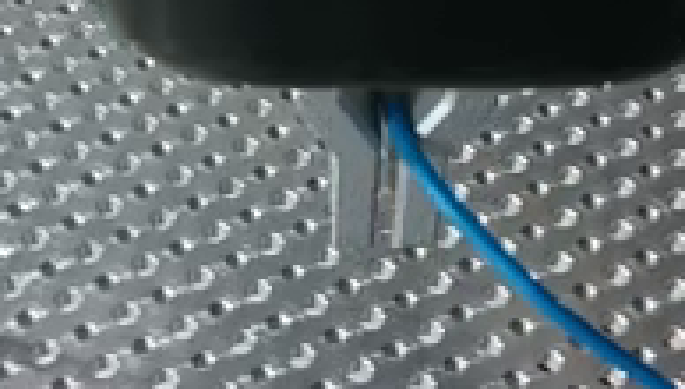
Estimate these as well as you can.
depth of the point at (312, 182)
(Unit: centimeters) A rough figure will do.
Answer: about 40 cm
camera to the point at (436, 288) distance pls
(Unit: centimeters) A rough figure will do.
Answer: about 38 cm
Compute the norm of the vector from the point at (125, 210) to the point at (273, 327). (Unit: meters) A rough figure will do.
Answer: about 0.07 m
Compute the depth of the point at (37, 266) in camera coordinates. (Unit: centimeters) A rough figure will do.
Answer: about 37 cm
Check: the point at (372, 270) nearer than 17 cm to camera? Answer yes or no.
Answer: no
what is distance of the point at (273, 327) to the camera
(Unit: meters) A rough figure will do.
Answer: about 0.36 m
